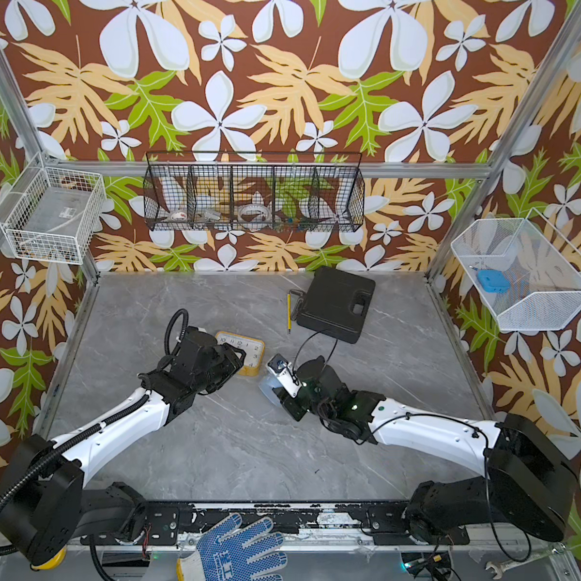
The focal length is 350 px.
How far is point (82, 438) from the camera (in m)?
0.459
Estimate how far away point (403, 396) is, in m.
0.951
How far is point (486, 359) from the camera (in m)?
0.995
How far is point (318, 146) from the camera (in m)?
0.917
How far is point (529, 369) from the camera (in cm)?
83.4
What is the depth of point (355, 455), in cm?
85.6
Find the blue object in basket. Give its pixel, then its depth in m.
(491, 280), 0.849 m
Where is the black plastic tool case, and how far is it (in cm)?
(335, 303), 106.9 cm
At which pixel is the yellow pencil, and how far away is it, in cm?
(289, 301), 115.2 cm
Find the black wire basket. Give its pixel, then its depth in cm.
(233, 191), 98.2 cm
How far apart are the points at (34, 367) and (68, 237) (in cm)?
38.5
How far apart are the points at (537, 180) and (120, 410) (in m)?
1.015
